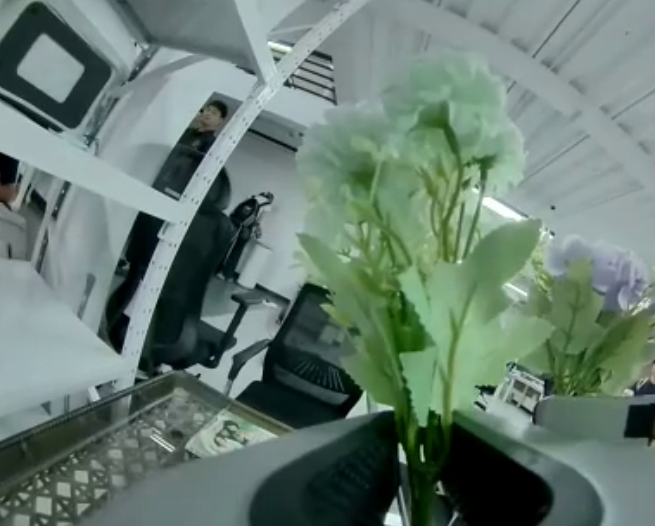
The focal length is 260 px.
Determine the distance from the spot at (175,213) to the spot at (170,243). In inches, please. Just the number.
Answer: 3.0
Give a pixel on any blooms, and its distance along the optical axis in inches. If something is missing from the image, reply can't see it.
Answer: (419,154), 3.6 in
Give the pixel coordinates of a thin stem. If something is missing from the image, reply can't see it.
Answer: (419,514)
